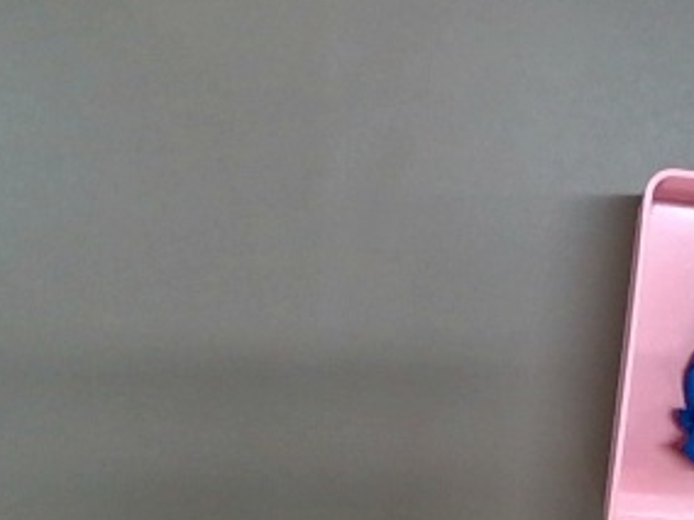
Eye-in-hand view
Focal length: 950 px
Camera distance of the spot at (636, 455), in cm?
60.2 centimeters
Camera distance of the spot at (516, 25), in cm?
60.8 centimeters
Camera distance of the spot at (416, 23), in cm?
62.0 centimeters
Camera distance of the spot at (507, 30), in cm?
61.0 centimeters
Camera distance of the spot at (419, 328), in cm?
62.7 centimeters
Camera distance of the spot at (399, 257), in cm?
62.7 centimeters
